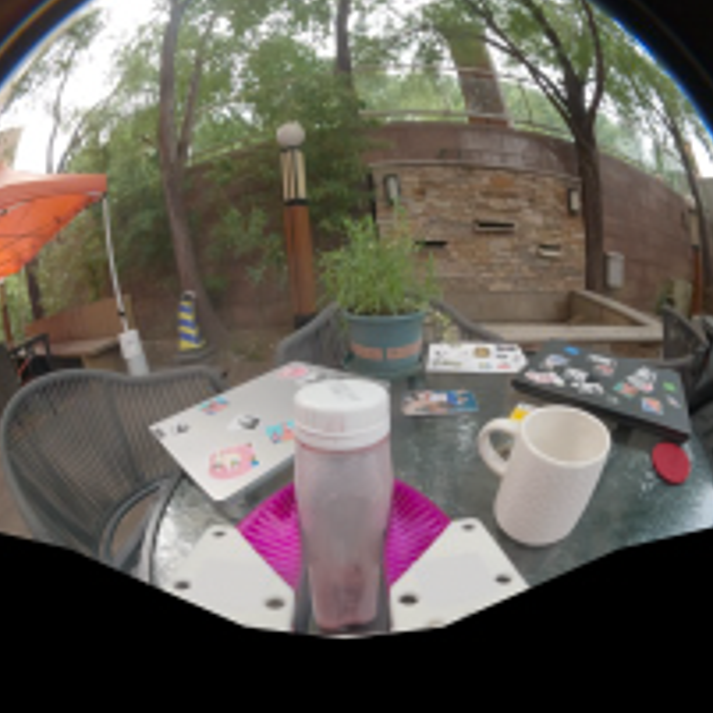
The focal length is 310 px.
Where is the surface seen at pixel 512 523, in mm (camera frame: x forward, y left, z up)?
(189, -121, -127)

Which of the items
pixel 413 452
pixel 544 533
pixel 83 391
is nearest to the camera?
pixel 544 533

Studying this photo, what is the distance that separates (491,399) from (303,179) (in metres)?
2.541

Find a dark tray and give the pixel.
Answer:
(611,391)

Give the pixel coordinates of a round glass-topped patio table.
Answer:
(452, 466)

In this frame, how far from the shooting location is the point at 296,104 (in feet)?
7.252

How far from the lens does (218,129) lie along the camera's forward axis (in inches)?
91.46

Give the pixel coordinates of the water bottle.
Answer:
(342,501)

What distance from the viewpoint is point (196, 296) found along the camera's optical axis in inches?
101.76

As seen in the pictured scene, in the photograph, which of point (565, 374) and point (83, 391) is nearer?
point (565, 374)

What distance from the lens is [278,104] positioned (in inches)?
86.72

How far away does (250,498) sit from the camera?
0.285 metres

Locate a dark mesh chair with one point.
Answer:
(90, 441)

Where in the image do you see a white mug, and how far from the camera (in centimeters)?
(551, 470), 16.1 centimeters

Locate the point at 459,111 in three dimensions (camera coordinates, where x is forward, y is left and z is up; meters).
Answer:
(2.565, -1.225, 2.831)

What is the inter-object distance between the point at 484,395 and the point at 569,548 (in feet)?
0.900

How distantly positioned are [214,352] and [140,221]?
1.770 m

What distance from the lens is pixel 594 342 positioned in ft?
6.444

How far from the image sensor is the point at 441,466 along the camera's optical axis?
30.0cm

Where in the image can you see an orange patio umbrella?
(19,225)

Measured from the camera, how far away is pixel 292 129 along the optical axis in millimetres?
1987

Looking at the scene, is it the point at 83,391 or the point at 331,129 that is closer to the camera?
the point at 83,391

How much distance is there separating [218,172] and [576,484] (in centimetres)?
349.2
